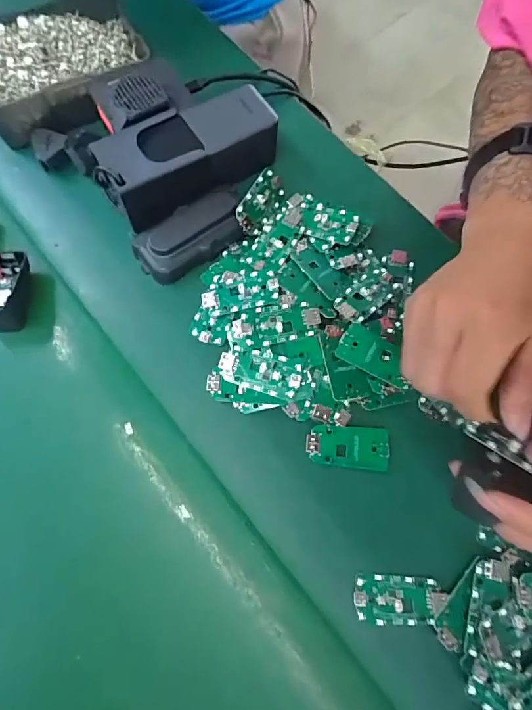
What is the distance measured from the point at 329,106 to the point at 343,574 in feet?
4.552

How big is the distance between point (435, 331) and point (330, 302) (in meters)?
0.120

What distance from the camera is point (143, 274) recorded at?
0.358 m

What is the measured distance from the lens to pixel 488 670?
260 millimetres

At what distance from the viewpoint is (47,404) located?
937 millimetres

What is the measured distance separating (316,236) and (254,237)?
5.6cm

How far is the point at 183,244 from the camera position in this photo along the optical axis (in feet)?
1.123

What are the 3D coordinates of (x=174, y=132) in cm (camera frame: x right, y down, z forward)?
(-7.7, -18.6, 33.9)

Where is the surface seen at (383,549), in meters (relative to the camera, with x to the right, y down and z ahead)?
(0.087, 0.145, 0.302)

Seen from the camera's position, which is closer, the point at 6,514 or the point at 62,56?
the point at 62,56

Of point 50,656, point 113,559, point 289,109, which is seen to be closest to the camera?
point 289,109

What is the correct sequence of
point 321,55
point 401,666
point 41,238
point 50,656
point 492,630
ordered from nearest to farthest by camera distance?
point 492,630 < point 401,666 < point 41,238 < point 50,656 < point 321,55

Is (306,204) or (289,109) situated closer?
(306,204)

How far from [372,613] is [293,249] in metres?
0.285

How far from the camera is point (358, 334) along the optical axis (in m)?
0.328

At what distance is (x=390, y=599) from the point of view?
0.284 meters

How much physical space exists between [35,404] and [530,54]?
1007 mm

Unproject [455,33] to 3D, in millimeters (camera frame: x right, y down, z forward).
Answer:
(622, -1053, 1328)

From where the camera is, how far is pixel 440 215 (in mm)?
522

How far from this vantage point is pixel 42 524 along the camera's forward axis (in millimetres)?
731

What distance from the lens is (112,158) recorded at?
32.4 centimetres

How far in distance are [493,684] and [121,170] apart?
0.447 meters

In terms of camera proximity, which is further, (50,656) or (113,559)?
(113,559)
